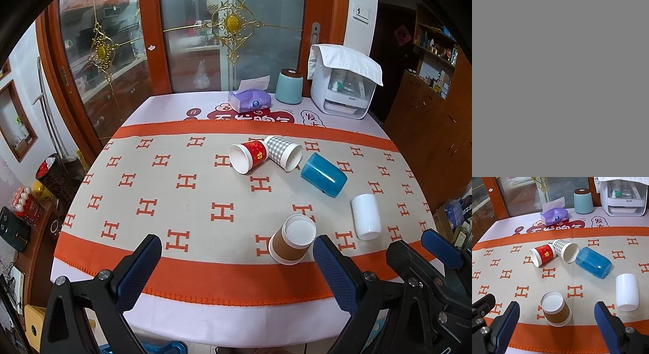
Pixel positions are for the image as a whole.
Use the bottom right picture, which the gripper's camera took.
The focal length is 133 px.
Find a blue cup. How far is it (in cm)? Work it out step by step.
Location: (594, 265)
Edges: (588, 271), (599, 253)
Size in the image = sqrt((599 - 588)^2 + (271 - 253)^2) = 21 px
Actual size ≈ 6.4 cm
Distance from the camera = focal length * actual size / size in the image = 133 * 6.4 / 21 = 40.5 cm
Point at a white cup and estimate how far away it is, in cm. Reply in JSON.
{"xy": [627, 291], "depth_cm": 29.6}
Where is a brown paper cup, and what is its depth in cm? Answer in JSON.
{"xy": [556, 310], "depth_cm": 27.1}
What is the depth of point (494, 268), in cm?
52.5
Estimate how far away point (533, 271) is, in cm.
46.8
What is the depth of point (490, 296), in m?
0.143
